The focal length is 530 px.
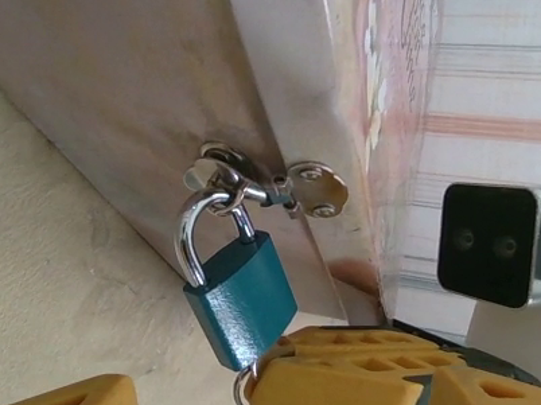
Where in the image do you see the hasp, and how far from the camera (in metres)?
(299, 189), 0.118 metres

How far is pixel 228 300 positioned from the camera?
116 mm

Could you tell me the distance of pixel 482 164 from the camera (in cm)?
72.5

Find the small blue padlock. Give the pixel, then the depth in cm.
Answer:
(240, 302), 11.8 cm

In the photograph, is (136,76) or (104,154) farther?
(104,154)

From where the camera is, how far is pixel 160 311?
0.208m

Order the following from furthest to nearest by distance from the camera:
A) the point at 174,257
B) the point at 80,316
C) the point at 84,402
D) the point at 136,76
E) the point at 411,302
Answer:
the point at 411,302
the point at 174,257
the point at 80,316
the point at 136,76
the point at 84,402

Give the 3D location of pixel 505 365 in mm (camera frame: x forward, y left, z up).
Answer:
(177, -80, -55)

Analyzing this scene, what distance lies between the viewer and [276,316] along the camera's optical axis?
128mm

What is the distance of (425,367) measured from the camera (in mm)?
144

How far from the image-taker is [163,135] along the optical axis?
0.119m

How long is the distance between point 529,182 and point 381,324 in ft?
1.990

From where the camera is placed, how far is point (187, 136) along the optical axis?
116 millimetres

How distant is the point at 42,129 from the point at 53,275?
0.136 ft

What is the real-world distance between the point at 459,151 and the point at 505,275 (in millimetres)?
598

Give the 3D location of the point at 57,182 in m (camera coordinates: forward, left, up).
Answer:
(0.147, 0.060, 0.006)

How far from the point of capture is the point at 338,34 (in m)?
0.080

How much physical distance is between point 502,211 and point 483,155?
59.3 cm

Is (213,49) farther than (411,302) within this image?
No

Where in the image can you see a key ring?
(242, 386)
